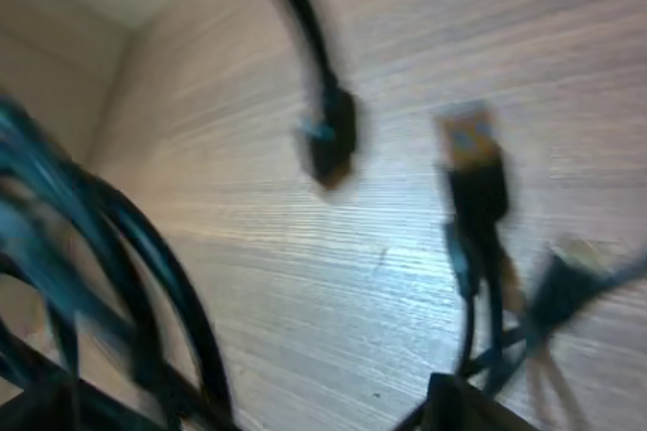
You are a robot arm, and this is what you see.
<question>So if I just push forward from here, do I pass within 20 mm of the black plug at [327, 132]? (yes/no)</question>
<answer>no</answer>
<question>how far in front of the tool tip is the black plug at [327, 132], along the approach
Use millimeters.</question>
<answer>26</answer>
